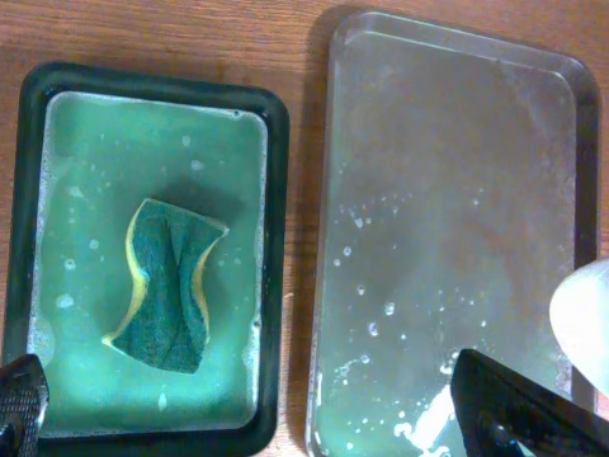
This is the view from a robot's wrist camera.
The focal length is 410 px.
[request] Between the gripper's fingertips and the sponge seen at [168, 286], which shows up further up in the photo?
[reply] the sponge seen at [168, 286]
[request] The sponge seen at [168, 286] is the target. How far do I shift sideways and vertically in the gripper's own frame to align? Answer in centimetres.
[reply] left 6 centimetres, then down 10 centimetres
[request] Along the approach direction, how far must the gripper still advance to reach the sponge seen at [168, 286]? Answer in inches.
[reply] roughly 7 inches
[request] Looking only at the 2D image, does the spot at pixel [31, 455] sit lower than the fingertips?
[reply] yes
